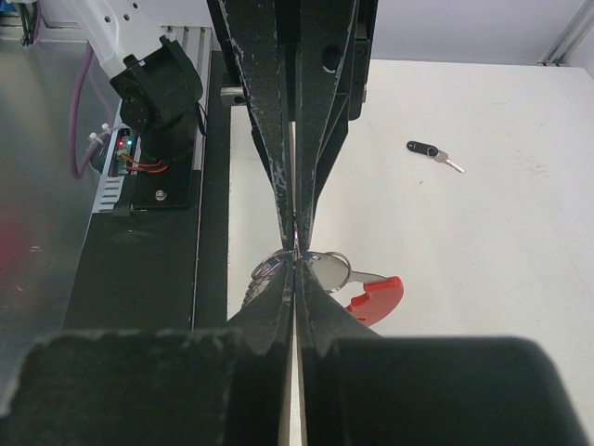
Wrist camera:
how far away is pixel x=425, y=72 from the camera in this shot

66.7 cm

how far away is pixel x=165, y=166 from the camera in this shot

47.5 cm

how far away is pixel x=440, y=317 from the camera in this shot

41.3 cm

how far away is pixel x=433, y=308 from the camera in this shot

41.7 cm

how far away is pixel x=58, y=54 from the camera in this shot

59.4 cm

